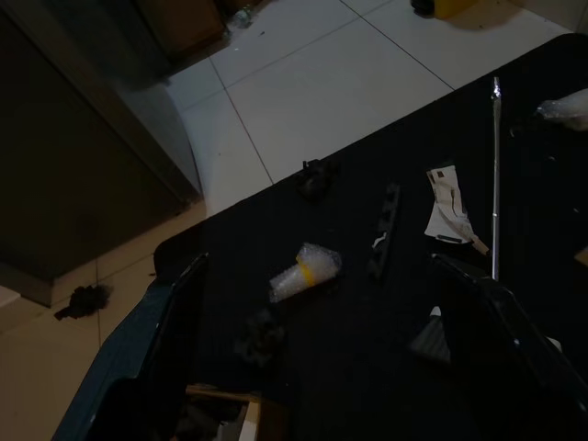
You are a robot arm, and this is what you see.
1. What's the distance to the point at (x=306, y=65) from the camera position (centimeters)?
100.7 cm
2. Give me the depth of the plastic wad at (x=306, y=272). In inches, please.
23.8 in
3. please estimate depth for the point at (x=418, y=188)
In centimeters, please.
68.1 cm
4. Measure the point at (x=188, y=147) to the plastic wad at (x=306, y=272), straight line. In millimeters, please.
512 mm
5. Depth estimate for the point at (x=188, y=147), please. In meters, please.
0.926 m
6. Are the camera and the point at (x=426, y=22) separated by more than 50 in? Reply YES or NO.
NO
